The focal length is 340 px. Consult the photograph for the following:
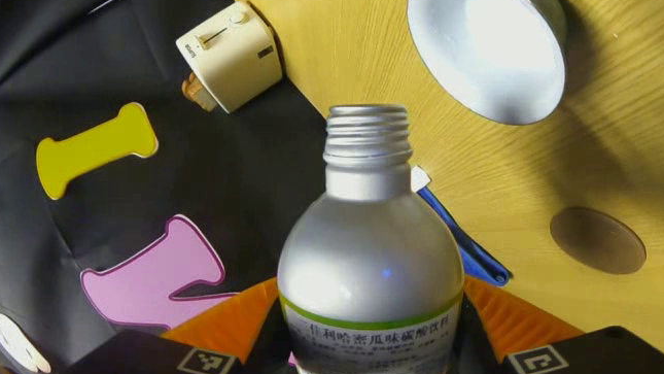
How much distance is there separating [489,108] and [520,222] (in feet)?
0.685

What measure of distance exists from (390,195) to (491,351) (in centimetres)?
6.2

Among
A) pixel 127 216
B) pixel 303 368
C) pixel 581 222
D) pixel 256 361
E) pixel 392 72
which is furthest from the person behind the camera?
pixel 127 216

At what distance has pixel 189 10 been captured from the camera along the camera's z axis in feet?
1.796

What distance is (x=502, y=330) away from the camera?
86 millimetres

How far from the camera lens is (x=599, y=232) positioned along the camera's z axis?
18.1cm

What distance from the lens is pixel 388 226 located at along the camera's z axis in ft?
0.287

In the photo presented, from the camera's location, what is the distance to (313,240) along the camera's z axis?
0.092 meters

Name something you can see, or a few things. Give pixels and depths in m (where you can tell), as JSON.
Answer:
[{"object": "teacup", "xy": [489, 44], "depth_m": 0.104}, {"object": "round brown coaster", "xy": [597, 239], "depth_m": 0.190}, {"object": "silver water bottle", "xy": [372, 280]}]

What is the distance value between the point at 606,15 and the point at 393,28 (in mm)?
150

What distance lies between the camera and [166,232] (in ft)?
1.611

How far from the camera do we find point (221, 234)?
509 millimetres

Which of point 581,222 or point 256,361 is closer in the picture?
point 256,361

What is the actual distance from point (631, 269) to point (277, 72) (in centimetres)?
62.4

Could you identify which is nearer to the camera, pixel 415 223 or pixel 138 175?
pixel 415 223

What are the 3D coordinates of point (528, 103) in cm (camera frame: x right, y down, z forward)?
(7.1, -3.2, 10.0)

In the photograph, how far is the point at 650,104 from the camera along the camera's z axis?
8.1 centimetres

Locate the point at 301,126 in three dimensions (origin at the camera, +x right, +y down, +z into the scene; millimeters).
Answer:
(-58, -125, 591)
